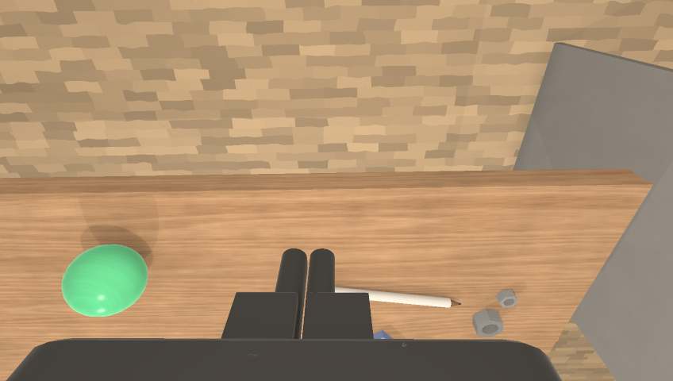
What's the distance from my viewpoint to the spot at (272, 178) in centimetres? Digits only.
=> 26.3
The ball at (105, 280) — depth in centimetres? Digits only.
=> 23.5
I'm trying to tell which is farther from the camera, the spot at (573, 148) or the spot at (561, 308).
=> spot at (573, 148)
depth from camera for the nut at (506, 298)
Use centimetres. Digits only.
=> 30.5
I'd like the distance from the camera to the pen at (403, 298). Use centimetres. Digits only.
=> 30.6
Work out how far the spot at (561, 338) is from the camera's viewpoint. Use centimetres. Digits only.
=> 147.3
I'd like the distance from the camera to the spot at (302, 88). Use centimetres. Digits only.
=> 84.6
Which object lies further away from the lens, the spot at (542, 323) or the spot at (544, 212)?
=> spot at (542, 323)
